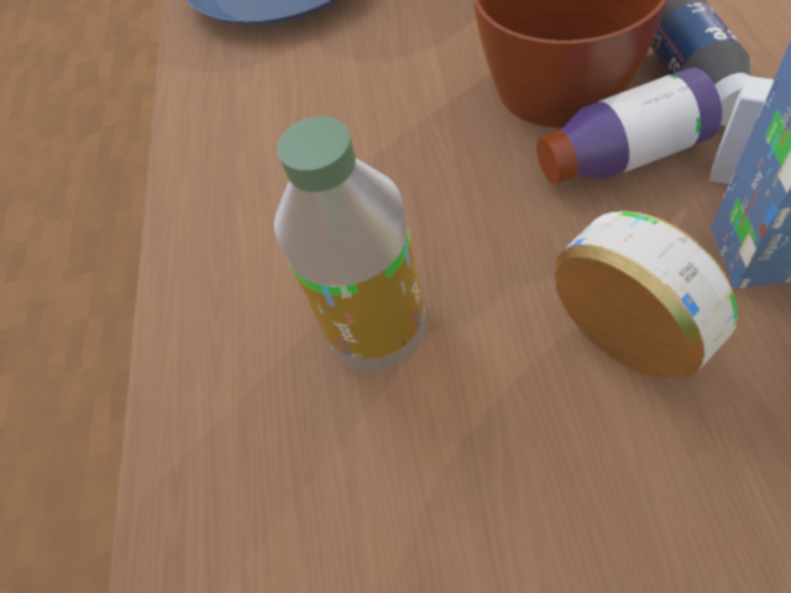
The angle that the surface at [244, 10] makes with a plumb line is 90 degrees.
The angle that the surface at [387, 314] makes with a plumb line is 0 degrees.
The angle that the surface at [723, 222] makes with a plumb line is 0 degrees.
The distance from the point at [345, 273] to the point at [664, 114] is 0.228 meters.
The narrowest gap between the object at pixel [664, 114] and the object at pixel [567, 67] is 0.008 meters.
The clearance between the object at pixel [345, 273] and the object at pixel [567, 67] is 0.143 meters.
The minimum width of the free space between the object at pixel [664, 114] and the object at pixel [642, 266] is 0.062 meters.
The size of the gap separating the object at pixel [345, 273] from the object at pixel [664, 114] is 0.111 meters.
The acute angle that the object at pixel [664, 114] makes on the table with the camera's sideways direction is 20 degrees.
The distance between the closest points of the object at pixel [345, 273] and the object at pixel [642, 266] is 0.071 meters.
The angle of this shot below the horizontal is 57 degrees.
